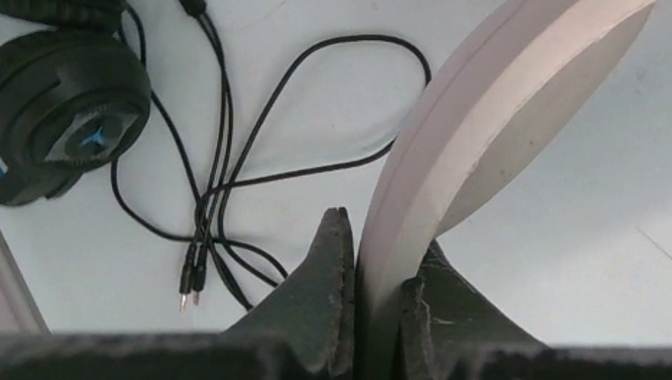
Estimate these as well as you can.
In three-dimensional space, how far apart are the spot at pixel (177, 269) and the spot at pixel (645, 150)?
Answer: About 31.8 centimetres.
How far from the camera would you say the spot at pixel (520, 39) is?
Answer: About 9.4 centimetres.
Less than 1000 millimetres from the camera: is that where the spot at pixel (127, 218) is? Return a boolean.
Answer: True
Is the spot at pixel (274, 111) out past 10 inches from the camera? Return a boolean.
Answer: True
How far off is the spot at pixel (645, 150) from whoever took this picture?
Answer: About 33.7 centimetres.
